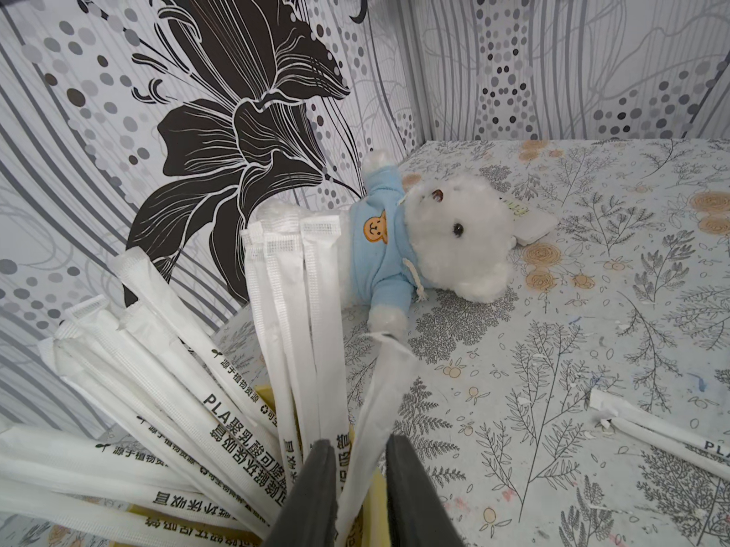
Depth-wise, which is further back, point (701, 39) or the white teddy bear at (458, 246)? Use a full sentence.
Comparing point (701, 39) with the white teddy bear at (458, 246), the object at greater depth is point (701, 39).
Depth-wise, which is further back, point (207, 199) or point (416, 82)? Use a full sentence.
Comparing point (207, 199) with point (416, 82), the object at greater depth is point (416, 82).
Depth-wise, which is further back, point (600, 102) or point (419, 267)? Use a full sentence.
Comparing point (600, 102) with point (419, 267), the object at greater depth is point (600, 102).
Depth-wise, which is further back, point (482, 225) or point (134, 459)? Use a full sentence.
Comparing point (482, 225) with point (134, 459), the object at greater depth is point (482, 225).
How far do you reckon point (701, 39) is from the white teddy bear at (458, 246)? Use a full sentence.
Going straight from point (701, 39) to the white teddy bear at (458, 246) covers 44.8 cm.
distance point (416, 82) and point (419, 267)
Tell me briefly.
distance from point (416, 82) to point (419, 267) is roughly 51.5 cm
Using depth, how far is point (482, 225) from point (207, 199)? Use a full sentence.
The direct distance between point (482, 225) and point (207, 199) works out to 37.8 cm.
